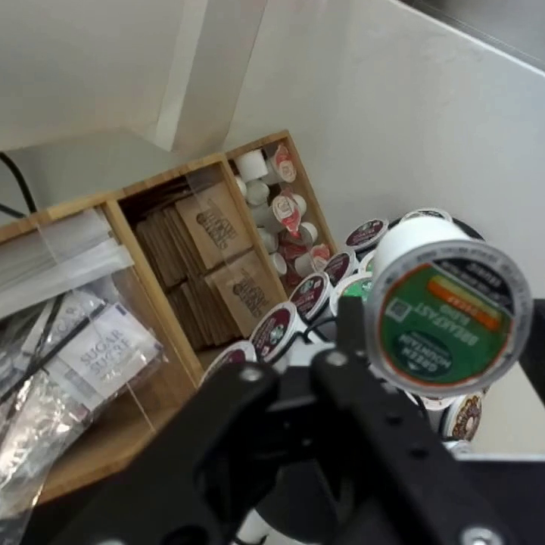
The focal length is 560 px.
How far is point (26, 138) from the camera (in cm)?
41.3
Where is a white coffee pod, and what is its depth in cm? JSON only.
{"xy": [448, 322], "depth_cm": 16.0}
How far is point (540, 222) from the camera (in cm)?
53.6
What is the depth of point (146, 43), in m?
0.508
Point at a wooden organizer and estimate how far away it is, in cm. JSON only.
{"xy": [171, 378], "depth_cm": 40.2}
